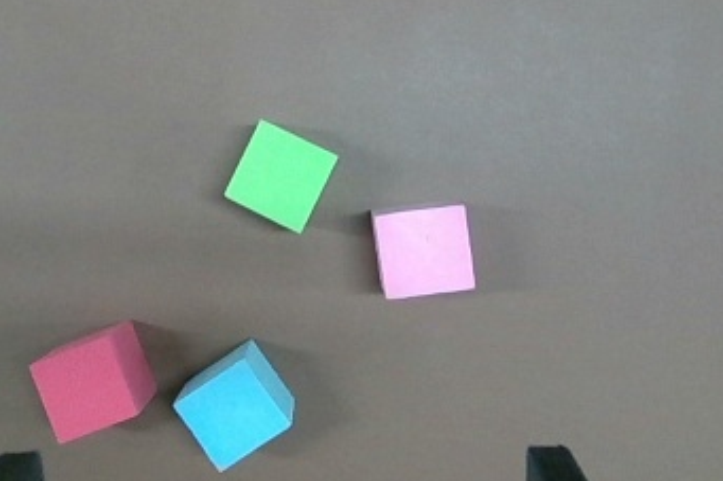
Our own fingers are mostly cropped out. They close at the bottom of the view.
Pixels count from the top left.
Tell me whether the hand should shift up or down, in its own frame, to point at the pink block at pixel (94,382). Down.
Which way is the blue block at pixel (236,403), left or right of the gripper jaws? Left.
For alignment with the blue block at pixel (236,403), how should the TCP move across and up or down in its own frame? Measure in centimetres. Left 5.8 centimetres / down 15.2 centimetres.
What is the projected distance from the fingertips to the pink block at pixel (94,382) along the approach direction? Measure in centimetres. 39.1 centimetres.
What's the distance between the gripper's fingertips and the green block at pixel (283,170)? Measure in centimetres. 40.5 centimetres.
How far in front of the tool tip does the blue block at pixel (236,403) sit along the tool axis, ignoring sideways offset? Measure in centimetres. 38.7 centimetres.
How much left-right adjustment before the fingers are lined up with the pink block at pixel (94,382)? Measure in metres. Left 0.157 metres.
